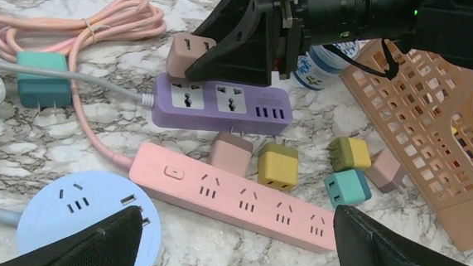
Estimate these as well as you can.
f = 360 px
Input: Seen from the wrist camera, if the plug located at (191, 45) were carried over to a box held by the gripper, which way would the plug move, right or left?
Output: Right.
Input: A horizontal line sweeps up the photo from the bottom edge. Which of the plug or the pink power strip located at (180, 181) does it touch first?
Output: The pink power strip.
